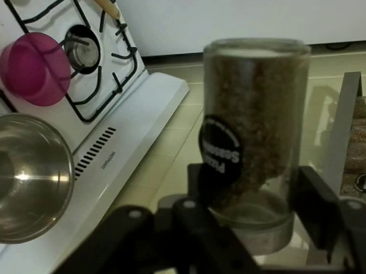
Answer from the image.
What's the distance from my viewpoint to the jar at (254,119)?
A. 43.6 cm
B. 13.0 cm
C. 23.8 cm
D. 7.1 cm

B

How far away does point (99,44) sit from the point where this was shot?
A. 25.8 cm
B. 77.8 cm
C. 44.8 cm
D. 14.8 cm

B

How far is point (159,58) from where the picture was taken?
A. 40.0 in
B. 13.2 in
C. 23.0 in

A

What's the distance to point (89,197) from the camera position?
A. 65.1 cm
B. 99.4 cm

A

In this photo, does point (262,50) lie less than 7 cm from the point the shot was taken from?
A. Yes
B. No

B

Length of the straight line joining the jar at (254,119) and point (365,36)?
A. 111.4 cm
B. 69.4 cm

B

